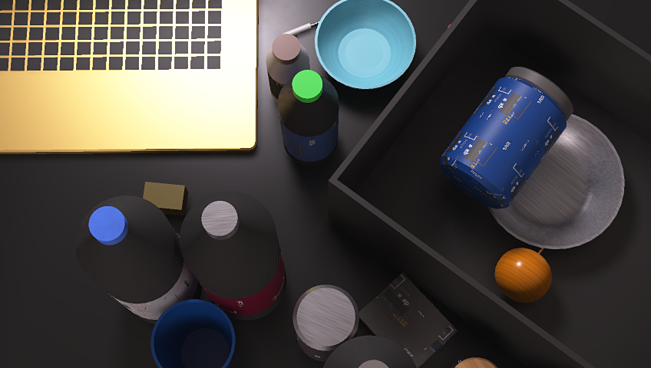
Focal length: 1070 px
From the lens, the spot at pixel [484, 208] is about 1.21 metres away.
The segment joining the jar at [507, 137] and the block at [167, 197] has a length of 0.38 metres.
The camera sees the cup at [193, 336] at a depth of 1.17 metres.
